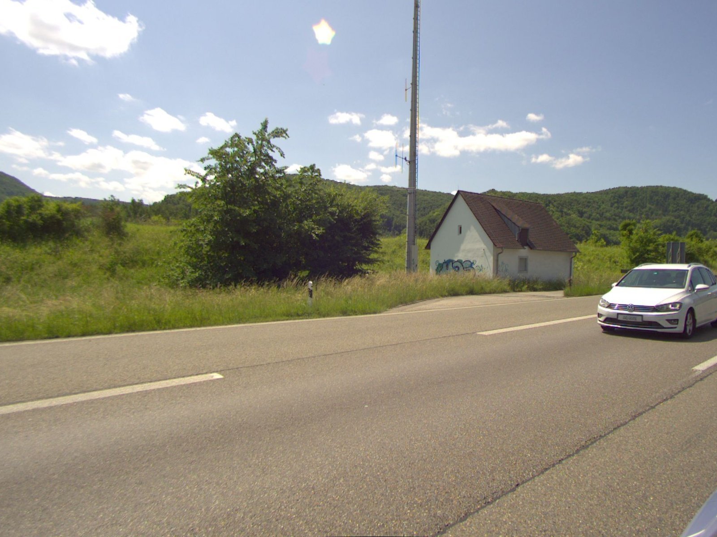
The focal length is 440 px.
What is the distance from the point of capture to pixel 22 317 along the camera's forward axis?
990 cm

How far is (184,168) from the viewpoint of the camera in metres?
22.1

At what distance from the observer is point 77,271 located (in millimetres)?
22637

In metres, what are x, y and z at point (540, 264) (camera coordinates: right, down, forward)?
(14.02, -0.29, 33.73)

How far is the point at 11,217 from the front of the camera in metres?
23.5

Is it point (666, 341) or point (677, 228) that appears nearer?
point (666, 341)

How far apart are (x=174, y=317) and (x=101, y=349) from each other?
340 cm

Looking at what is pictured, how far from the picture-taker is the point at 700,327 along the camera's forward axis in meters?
10.1

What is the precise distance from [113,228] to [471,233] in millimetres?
23586

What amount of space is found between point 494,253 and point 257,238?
16.9m

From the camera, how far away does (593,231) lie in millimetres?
59354

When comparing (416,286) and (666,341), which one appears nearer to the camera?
(666,341)

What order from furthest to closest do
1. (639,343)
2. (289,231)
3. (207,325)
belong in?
(289,231), (207,325), (639,343)

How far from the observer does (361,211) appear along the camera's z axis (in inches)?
1000

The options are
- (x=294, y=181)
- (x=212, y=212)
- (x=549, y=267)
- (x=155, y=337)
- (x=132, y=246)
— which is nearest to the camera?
(x=155, y=337)

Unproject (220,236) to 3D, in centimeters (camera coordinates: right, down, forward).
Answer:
(-632, -141, 2075)

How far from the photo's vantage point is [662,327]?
28.8ft

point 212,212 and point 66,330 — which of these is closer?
point 66,330

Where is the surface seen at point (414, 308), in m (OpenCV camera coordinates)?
(1.99, 1.38, 15.70)

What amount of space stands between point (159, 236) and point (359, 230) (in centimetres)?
1232

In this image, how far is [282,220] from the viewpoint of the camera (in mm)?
23871

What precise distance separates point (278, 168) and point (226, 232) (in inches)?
166

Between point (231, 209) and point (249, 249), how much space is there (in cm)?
217
